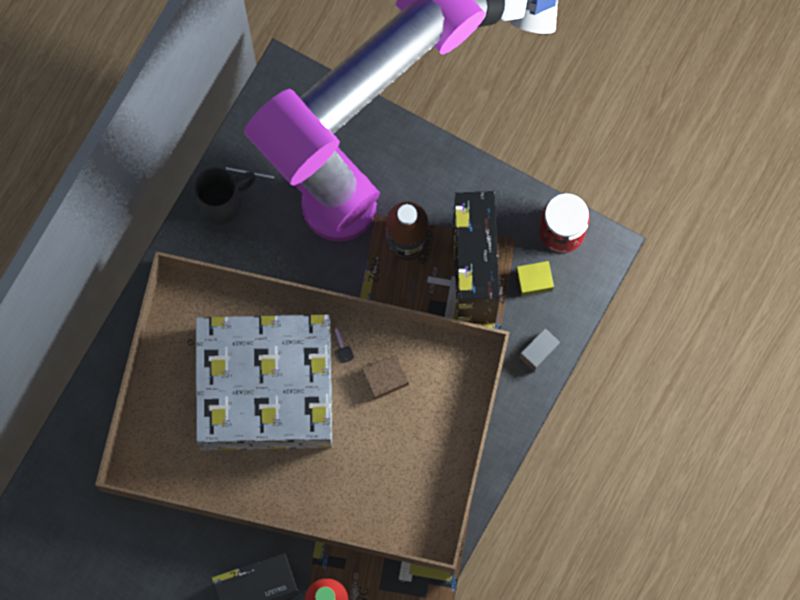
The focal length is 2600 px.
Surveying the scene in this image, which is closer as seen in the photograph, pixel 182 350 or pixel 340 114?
pixel 340 114

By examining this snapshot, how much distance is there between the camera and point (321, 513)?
4284 millimetres

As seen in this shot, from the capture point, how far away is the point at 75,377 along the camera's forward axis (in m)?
4.336

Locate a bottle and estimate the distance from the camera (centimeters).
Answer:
[407,230], 422.7 centimeters

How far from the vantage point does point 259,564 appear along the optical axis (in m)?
4.196

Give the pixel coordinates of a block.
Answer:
(539, 350)

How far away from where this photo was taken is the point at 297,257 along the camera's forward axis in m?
4.378

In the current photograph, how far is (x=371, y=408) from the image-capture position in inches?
170.08

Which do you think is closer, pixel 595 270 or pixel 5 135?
pixel 595 270

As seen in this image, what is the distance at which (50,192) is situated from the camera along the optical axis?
5.166 metres

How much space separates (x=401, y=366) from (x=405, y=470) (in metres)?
0.172

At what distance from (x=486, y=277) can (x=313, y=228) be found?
1.182ft

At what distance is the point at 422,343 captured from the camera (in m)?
4.343

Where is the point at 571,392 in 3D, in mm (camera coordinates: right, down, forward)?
(335, 181, 5079)

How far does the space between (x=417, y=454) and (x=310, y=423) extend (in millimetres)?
200

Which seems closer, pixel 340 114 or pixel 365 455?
pixel 340 114

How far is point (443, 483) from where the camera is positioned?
4294 millimetres

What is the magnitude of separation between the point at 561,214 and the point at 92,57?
4.428 feet

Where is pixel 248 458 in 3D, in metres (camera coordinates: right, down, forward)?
(-0.251, 0.263, 4.304)
